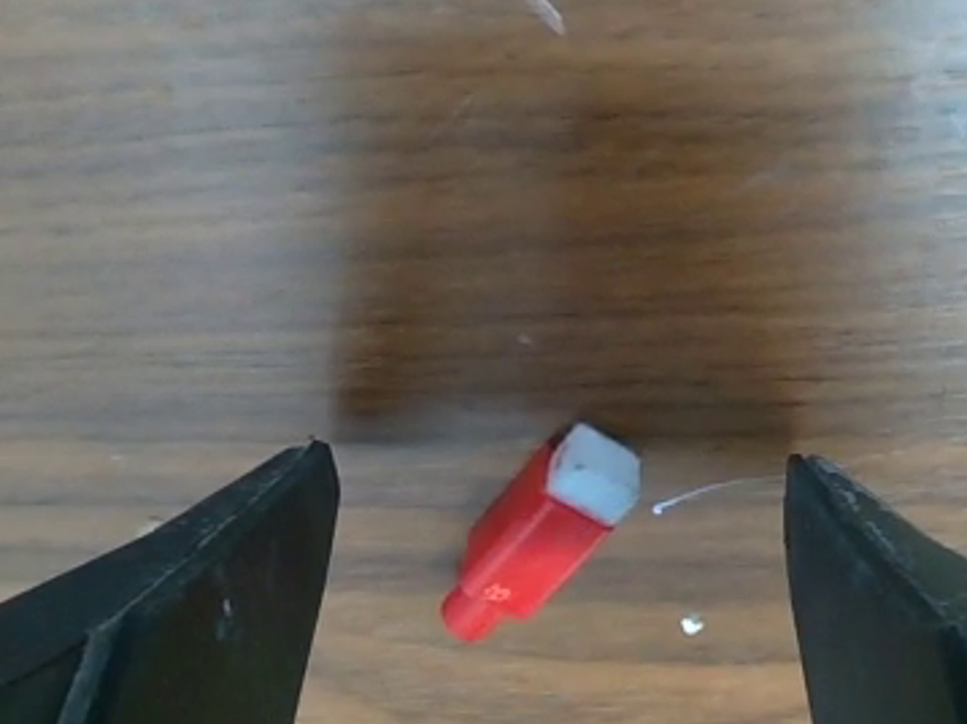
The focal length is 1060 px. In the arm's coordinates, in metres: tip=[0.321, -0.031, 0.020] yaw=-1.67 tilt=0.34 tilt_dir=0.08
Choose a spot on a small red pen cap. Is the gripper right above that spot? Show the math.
Small red pen cap: at (538, 533)
Going straight down, the gripper lands at: (555, 471)
Error right in the picture ≈ -0.002 m
Error up in the picture ≈ -0.009 m
Picture right, in the arm's axes = (cos(yaw), sin(yaw)) = (cos(-1.67), sin(-1.67)) = (-0.099, -0.995)
Picture up, in the arm's axes = (-sin(yaw), cos(yaw)) = (0.995, -0.099)
Move = error right · picture right + error up · picture up = -0.002 · (-0.099, -0.995) + (-0.009) · (0.995, -0.099) = (-0.009, 0.003) m
Goal = tip + move = (0.321, -0.031) + (-0.009, 0.003) = (0.312, -0.028) m
Length of the move = √((-0.009)² + 0.003²) = 0.009 m
Lined up (within 0.02 m)? 0.009 < 0.02, so yes
